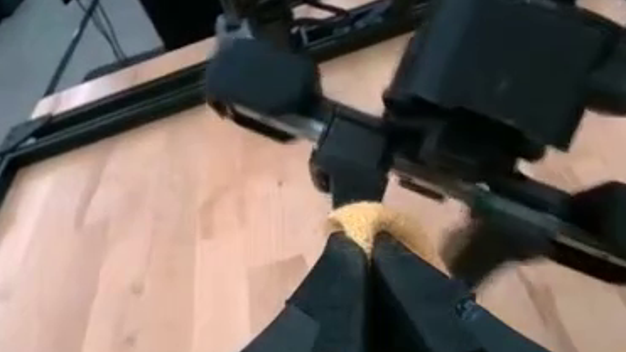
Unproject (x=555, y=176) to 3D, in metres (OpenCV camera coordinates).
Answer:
(0.185, 0.000, 0.414)

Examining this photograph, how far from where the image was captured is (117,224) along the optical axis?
54.3 cm

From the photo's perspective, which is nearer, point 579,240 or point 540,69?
point 540,69

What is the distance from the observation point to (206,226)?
19.60 inches

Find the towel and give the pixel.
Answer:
(360, 219)

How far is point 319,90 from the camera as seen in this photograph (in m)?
0.206

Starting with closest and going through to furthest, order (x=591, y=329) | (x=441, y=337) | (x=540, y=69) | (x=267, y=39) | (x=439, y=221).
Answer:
(x=441, y=337) < (x=540, y=69) < (x=591, y=329) < (x=439, y=221) < (x=267, y=39)

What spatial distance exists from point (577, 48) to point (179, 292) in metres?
0.376

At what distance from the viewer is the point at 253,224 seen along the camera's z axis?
480 mm

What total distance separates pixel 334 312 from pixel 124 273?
0.454 m

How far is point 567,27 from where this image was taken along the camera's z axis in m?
0.147

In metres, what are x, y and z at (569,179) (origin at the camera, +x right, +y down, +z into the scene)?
(0.193, 0.002, 0.407)

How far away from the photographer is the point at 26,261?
0.545 meters

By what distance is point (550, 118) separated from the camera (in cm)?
14.8

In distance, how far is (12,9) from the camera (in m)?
4.791

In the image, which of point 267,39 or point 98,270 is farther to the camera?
point 267,39

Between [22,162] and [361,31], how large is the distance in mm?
457

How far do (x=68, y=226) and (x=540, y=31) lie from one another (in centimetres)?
53.1
